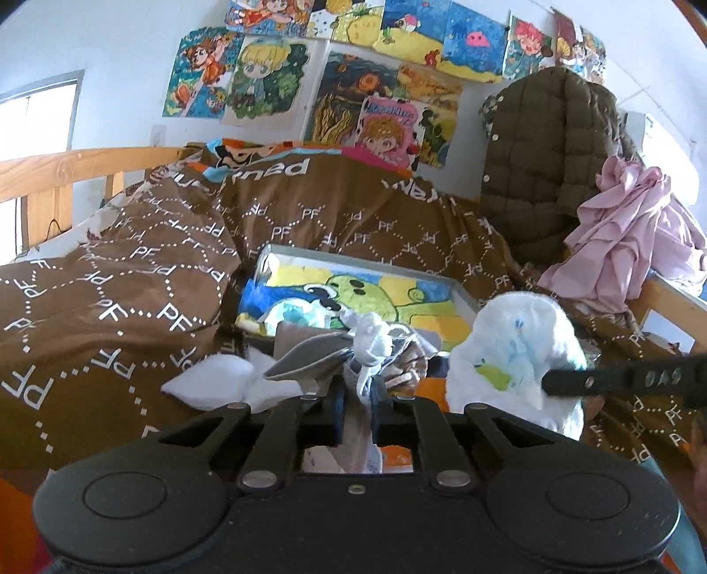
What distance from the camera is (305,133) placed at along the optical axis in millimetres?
1059

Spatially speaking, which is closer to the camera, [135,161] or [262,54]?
[135,161]

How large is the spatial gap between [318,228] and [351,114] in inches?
27.43

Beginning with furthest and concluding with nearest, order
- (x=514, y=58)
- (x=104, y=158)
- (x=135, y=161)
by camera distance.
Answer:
(x=514, y=58)
(x=135, y=161)
(x=104, y=158)

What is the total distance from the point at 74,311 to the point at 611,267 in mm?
838

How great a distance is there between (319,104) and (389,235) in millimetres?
699

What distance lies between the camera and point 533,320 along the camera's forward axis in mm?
195

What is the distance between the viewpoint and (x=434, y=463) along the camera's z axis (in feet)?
0.215

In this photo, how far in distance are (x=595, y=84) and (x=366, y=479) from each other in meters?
1.252

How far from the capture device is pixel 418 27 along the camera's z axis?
91.6 centimetres

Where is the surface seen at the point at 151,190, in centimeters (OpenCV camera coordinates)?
(-41.0, -22.7, 53.7)

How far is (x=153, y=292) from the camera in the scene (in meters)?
0.279

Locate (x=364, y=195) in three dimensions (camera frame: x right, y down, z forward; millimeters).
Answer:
(16, -240, 702)

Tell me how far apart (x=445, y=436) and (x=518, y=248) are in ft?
2.968

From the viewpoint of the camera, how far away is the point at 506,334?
20.4cm

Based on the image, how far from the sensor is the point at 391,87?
102.0 cm

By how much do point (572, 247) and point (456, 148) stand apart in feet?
2.236

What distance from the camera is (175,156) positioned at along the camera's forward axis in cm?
80.8

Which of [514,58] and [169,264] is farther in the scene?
[514,58]

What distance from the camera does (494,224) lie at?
2.912ft

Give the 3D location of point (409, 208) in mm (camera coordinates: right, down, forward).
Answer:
(120, -222, 735)

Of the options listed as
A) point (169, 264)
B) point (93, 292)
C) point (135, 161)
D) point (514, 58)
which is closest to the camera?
point (93, 292)

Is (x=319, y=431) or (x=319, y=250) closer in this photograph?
(x=319, y=431)
